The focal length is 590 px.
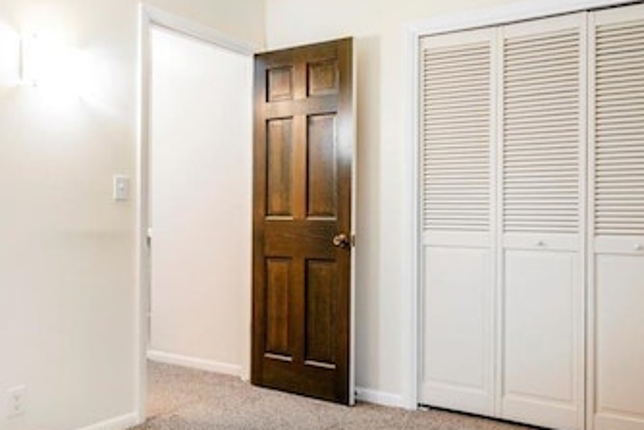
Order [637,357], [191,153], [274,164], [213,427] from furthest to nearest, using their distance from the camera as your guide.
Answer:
[191,153] → [274,164] → [213,427] → [637,357]

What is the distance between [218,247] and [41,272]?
1.57 meters

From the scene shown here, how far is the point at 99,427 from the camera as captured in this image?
2.99 m

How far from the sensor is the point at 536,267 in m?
2.92

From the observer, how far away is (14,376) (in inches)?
106

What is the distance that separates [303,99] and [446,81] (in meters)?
0.87

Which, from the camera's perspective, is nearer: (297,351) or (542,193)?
(542,193)

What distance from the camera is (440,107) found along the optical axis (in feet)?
10.8

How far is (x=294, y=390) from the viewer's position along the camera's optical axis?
358 centimetres

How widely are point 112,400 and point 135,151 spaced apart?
1265 millimetres

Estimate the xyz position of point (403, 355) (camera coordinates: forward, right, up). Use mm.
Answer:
(3319, 482, -817)

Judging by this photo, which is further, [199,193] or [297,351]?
[199,193]

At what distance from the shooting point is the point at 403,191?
3.35m

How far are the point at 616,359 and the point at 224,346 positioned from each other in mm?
2630

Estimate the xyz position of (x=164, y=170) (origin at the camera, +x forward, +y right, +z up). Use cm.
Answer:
(465, -115, 32)

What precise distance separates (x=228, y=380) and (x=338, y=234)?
1.36 m

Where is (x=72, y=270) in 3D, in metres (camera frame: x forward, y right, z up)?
(2.92, -1.14, -0.27)

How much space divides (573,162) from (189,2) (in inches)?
90.1

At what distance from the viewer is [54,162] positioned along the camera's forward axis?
9.45 feet

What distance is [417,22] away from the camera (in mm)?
3334

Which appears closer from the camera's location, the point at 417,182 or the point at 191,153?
the point at 417,182

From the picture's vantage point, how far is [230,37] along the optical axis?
3740 millimetres

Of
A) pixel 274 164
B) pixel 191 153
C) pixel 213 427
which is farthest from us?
pixel 191 153
